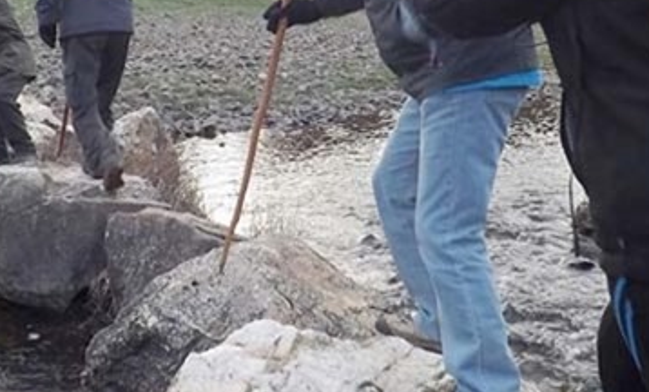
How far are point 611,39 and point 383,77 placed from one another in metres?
17.9

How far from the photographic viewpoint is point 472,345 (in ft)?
13.8

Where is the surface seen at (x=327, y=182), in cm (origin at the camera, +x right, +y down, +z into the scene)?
(3, -15, 1267)

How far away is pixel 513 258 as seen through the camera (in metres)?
9.71

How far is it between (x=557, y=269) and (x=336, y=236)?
2014 mm

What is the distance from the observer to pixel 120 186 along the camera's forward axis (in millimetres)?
8429

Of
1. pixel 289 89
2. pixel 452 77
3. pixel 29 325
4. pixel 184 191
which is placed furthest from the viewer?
pixel 289 89

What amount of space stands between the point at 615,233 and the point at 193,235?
481cm

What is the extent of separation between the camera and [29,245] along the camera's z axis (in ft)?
26.1

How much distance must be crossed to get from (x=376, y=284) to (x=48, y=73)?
31.9ft

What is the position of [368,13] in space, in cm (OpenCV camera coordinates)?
(18, -72, 454)

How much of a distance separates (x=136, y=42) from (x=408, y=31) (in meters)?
18.5

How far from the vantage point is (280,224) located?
406 inches

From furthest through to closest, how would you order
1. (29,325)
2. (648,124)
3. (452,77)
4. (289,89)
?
(289,89) → (29,325) → (452,77) → (648,124)

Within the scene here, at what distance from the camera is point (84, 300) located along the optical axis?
787 centimetres

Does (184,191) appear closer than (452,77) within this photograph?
No

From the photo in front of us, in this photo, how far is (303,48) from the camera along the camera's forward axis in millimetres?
23611

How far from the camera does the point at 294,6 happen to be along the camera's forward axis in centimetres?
487

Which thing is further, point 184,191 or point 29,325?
point 184,191

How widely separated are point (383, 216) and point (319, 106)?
41.9 feet

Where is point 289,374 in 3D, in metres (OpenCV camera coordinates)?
(-0.15, 0.74, 4.82)

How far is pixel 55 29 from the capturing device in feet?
28.0

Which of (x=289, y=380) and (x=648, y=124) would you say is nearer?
(x=648, y=124)
